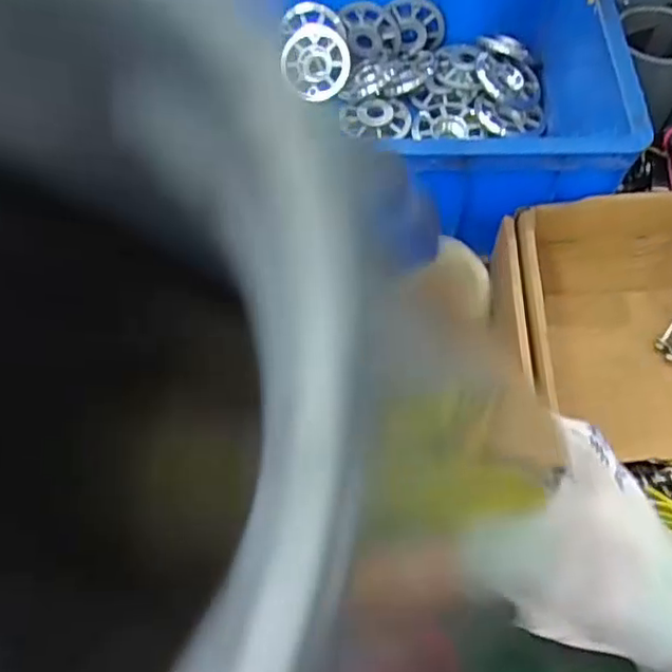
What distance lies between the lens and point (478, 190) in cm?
49.3

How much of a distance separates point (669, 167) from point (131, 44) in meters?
0.533

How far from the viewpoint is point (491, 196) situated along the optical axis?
49.7 cm

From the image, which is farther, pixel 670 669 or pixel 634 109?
pixel 634 109

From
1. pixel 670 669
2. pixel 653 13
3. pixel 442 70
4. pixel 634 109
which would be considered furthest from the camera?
pixel 442 70

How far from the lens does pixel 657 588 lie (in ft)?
0.757

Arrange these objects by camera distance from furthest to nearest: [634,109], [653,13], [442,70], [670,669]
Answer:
[442,70]
[653,13]
[634,109]
[670,669]

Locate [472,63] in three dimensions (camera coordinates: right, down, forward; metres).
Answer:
(0.140, -0.278, 0.658)

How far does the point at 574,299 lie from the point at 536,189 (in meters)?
0.104

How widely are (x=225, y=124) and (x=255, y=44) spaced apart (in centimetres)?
8.9

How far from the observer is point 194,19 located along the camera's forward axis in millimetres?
681

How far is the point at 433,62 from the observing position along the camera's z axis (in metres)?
0.673

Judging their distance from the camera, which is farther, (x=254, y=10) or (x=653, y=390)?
(x=254, y=10)

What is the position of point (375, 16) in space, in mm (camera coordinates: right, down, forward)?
(40, -325, 655)

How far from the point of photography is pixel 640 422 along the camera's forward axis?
45.2 cm

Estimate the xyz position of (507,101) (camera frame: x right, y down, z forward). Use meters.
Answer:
(0.173, -0.236, 0.651)

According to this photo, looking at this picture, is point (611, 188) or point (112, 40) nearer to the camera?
point (611, 188)

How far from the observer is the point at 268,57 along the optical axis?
674mm

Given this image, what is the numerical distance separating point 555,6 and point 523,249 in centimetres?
30.6

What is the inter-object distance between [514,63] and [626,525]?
21.57 inches

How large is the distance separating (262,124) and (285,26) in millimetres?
104

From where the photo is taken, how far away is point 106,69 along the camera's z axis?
2.176 ft

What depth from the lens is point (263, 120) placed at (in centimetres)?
67.2
